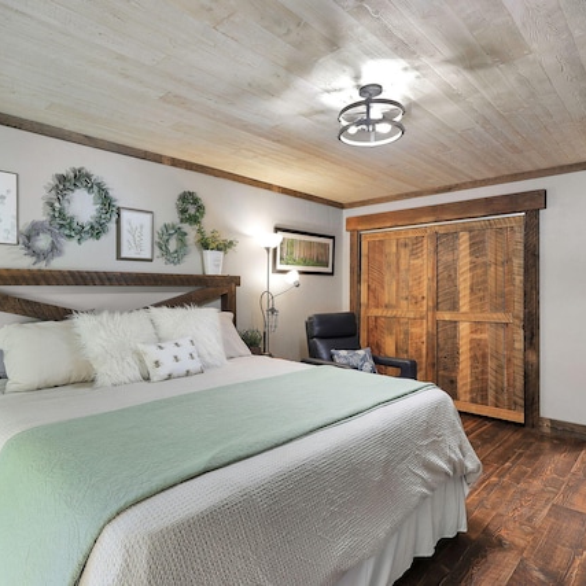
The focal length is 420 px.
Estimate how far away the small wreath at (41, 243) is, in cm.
277.1
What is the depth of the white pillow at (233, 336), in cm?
339.6
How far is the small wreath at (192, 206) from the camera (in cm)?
356.4
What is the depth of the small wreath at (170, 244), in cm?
347.5
